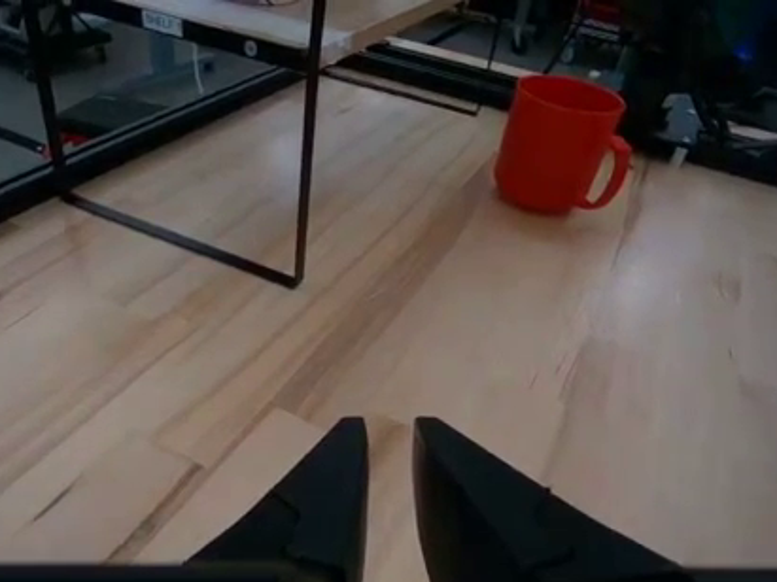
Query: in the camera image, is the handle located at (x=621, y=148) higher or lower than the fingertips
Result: higher
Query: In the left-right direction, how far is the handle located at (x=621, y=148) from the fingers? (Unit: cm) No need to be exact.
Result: 20 right
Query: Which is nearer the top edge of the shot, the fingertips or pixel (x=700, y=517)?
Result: the fingertips
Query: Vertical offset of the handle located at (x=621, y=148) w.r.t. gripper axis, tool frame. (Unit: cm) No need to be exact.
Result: 4 up
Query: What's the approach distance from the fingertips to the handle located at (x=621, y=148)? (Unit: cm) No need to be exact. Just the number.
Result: 39
